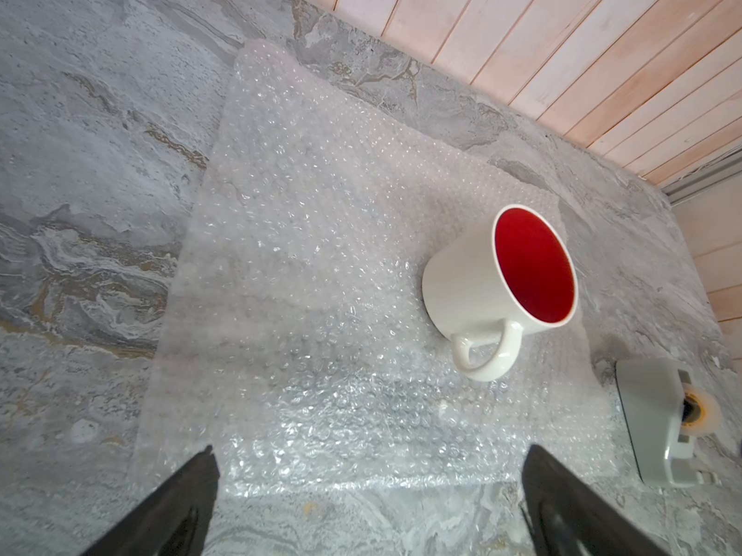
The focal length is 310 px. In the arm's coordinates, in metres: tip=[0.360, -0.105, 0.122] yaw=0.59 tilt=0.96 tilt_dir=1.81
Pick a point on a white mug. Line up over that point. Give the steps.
White mug: pixel (498, 281)
Going straight down, the gripper lands at: (290, 445)
Error right in the picture ≈ 0.109 m
Error up in the picture ≈ 0.089 m
Picture right, in the arm's axes = (cos(yaw), sin(yaw)) = (cos(0.59), sin(0.59)) = (0.831, 0.556)
Picture up, in the arm's axes = (-sin(yaw), cos(yaw)) = (-0.556, 0.831)
Move = error right × picture right + error up × picture up = 0.109 × (0.831, 0.556) + 0.089 × (-0.556, 0.831) = (0.041, 0.135) m
Target = tip + move = (0.360, -0.105) + (0.041, 0.135) = (0.401, 0.030) m
Length of the move = √(0.041² + 0.135²) = 0.141 m
Lined up to begin with (within 0.02 m)? 0.141 ≥ 0.02, so no
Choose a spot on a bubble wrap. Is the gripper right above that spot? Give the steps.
Bubble wrap: pixel (303, 373)
Going straight down, the gripper lands at: (290, 445)
Error right in the picture ≈ 0.004 m
Error up in the picture ≈ 0.038 m
Picture right, in the arm's axes = (cos(yaw), sin(yaw)) = (cos(0.59), sin(0.59)) = (0.831, 0.556)
Picture up, in the arm's axes = (-sin(yaw), cos(yaw)) = (-0.556, 0.831)
Move = error right × picture right + error up × picture up = 0.004 × (0.831, 0.556) + 0.038 × (-0.556, 0.831) = (-0.018, 0.034) m
Target = tip + move = (0.360, -0.105) + (-0.018, 0.034) = (0.342, -0.071) m
Length of the move = √((-0.018)² + 0.034²) = 0.038 m
Lined up (within 0.02 m)? 0.038 ≥ 0.02, so no
